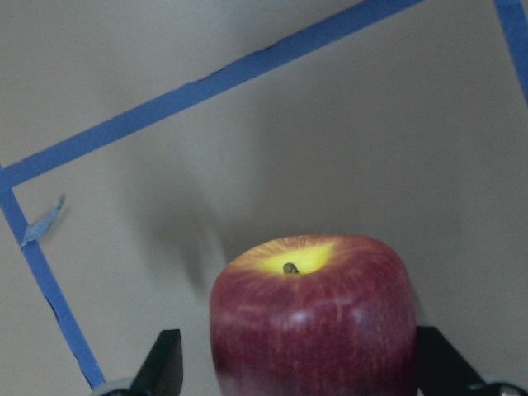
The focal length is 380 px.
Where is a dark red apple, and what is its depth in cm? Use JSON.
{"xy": [312, 311], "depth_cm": 11.7}
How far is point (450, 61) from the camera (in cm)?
15.6
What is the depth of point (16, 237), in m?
0.183
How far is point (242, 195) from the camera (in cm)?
17.1
